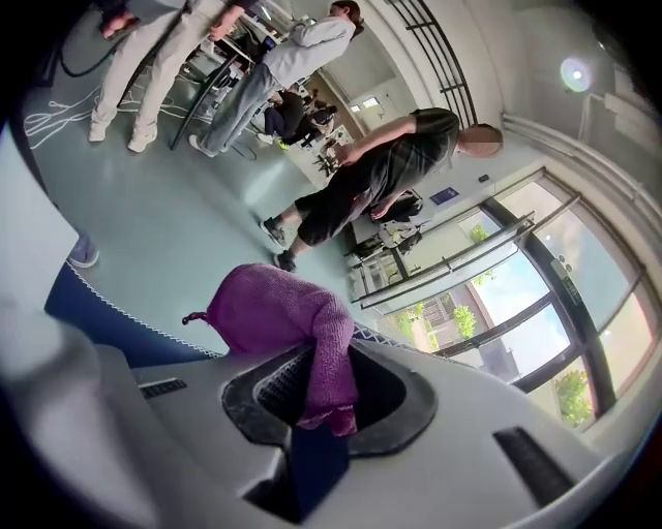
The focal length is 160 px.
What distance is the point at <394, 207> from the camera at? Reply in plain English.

Along the camera's viewing axis, the point at <394, 207> is 8.0ft out.

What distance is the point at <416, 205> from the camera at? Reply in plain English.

Along the camera's viewing axis, the point at <416, 205> is 7.8ft out.

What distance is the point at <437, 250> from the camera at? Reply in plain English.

Along the camera's viewing axis, the point at <437, 250> is 7.4ft out.

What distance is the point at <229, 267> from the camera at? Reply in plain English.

Along the camera's viewing axis, the point at <229, 267> is 2.6ft out.

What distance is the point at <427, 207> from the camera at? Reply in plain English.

Along the camera's viewing axis, the point at <427, 207> is 7.4ft out.

